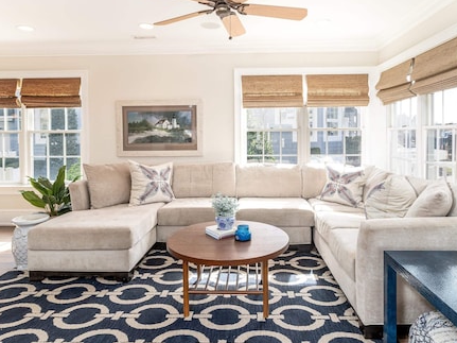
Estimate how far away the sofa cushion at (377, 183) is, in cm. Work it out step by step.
Edge pixels: (384, 170), (363, 201)
Actual size ~ 40.4 cm
Size in the image = sqrt((384 - 363)**2 + (201 - 170)**2) = 37 px
Focal length ~ 350 px
Depth = focal length * actual size / size in the image = 350 * 40.4 / 37 = 382.2 cm
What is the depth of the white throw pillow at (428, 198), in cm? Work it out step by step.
Edge pixels: (408, 209), (451, 209)
Actual size ~ 28.4 cm
Size in the image = 451 - 408 = 43 px
Depth = focal length * actual size / size in the image = 350 * 28.4 / 43 = 231.2 cm
